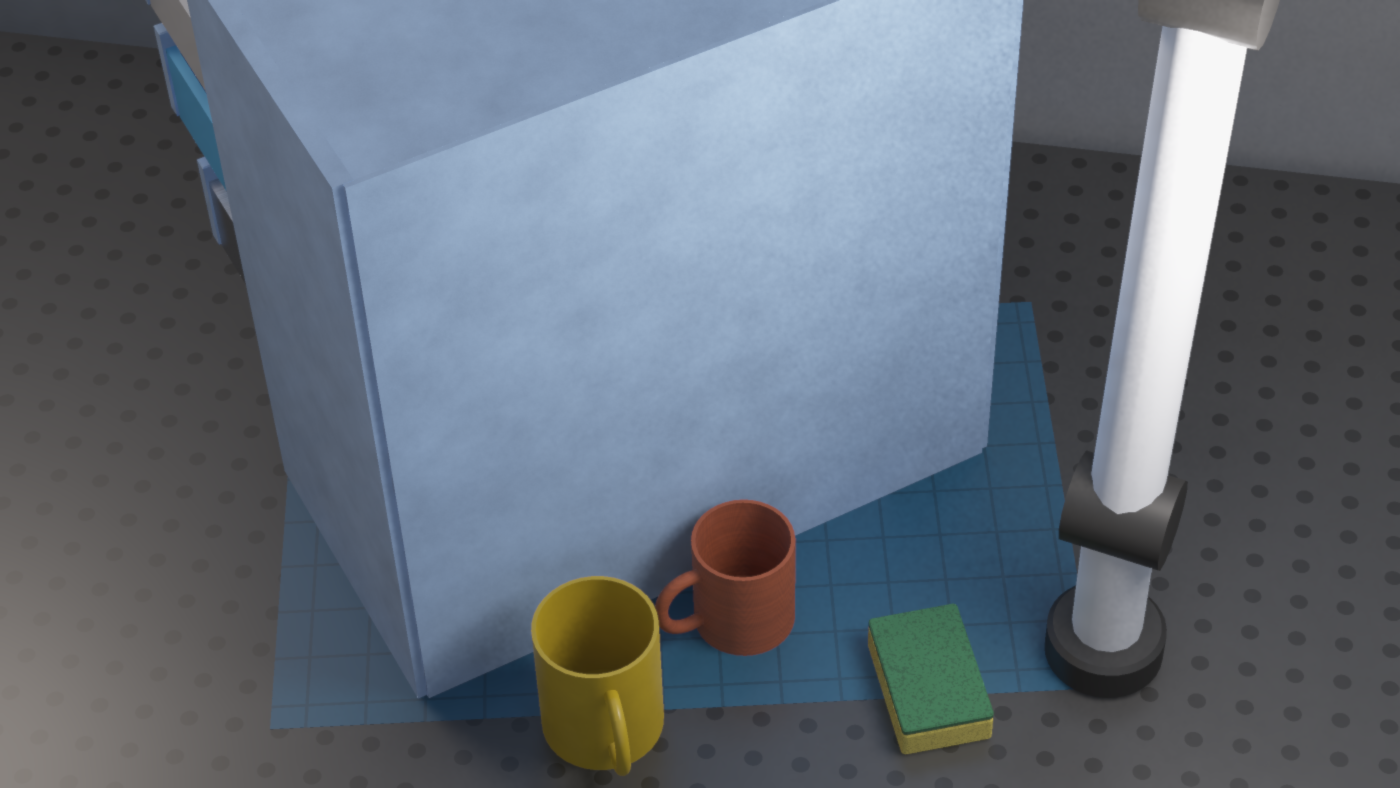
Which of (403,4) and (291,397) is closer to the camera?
(403,4)

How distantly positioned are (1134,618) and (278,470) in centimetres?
66.9

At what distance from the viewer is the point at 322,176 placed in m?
1.652

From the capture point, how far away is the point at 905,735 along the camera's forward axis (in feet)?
6.439

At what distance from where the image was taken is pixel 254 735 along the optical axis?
6.576ft

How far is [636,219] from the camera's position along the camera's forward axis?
1.786 meters

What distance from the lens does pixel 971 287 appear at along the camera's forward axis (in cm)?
201.3

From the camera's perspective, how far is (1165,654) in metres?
2.033

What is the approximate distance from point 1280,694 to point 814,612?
34.0 cm

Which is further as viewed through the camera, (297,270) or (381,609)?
(381,609)

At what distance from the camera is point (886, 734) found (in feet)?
6.536

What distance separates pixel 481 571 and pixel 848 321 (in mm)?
310

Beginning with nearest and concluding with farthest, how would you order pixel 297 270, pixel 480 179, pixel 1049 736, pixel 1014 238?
pixel 480 179 < pixel 297 270 < pixel 1049 736 < pixel 1014 238

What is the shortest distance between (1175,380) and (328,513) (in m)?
0.642

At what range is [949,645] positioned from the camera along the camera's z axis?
6.578 ft

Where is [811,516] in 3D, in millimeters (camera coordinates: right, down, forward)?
(84, 92, 2108)

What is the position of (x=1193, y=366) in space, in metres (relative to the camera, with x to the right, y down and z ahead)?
(0.390, -0.022, 2.219)
